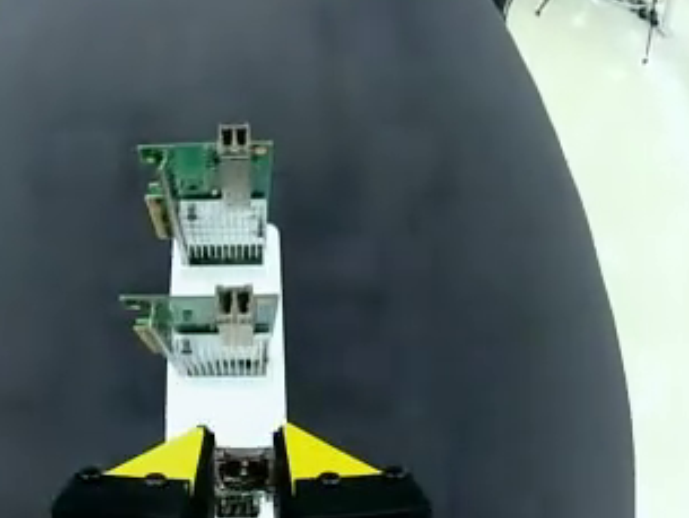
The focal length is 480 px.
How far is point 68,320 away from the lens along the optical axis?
0.996 ft

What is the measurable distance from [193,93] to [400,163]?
0.20 meters

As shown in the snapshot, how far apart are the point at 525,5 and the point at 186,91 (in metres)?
2.12

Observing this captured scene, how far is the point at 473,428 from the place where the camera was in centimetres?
31.8

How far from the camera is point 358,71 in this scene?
44.4 cm

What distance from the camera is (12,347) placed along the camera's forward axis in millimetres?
287

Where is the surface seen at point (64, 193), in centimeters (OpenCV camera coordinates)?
(-23.0, -5.6, 34.5)

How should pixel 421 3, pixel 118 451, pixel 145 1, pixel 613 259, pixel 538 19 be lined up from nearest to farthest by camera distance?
pixel 118 451
pixel 145 1
pixel 421 3
pixel 613 259
pixel 538 19

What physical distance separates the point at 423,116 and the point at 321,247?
0.559 feet

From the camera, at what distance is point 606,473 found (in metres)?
0.32

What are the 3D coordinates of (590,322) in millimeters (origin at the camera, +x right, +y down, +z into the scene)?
(213, 52, 368)

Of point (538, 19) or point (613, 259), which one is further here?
point (538, 19)

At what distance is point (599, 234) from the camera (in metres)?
1.42

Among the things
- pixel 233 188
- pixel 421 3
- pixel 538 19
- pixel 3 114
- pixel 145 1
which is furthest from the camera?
pixel 538 19

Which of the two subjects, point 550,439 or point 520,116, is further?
point 520,116

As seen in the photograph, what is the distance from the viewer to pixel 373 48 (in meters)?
0.46

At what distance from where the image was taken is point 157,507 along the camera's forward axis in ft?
0.26

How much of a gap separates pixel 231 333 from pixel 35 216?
0.24 m

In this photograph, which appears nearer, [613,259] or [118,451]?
[118,451]

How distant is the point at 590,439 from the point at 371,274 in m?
0.22

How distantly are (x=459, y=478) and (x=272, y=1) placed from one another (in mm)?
497

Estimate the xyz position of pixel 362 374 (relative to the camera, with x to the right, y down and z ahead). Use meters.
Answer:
(0.014, 0.079, 0.324)

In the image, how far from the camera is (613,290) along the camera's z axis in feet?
4.41
